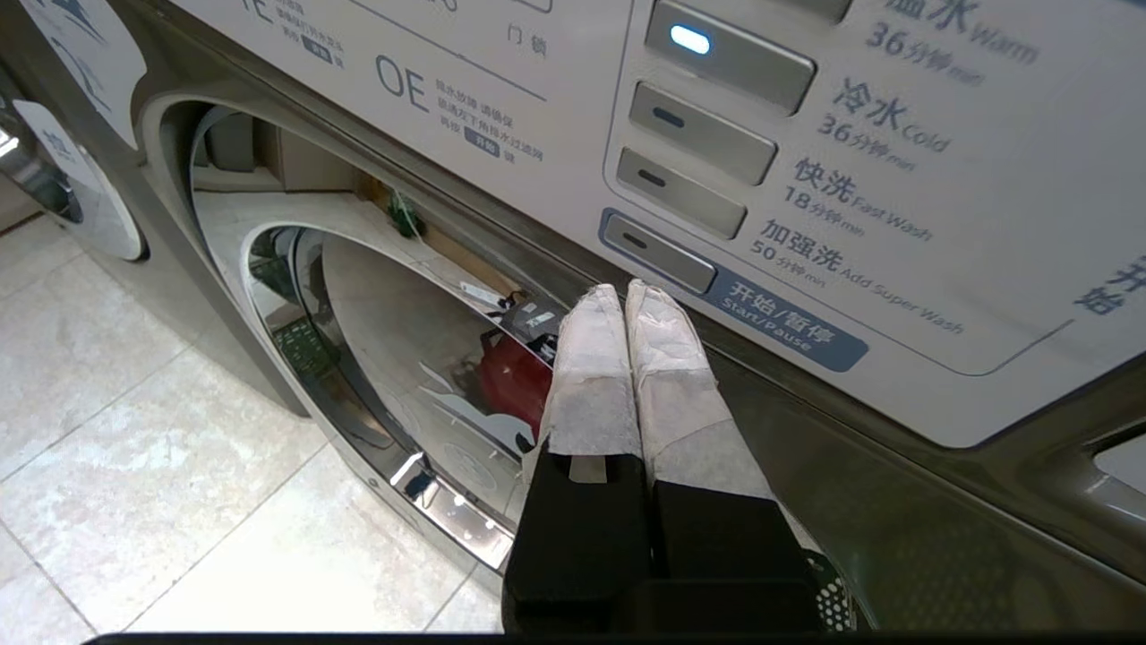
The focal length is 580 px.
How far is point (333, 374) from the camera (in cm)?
54.7
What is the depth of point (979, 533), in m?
0.129
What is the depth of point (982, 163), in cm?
8.0
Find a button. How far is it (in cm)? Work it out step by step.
Location: (738, 150)
Opposite edges: (633, 103), (767, 166)
Apparent size = √((767 - 633)² + (166 - 103)²) = 148 px
Physical size ≈ 2.6 cm
Depth = focal length · physical size / apparent size = 580 · 2.6 / 148 = 10.2 cm
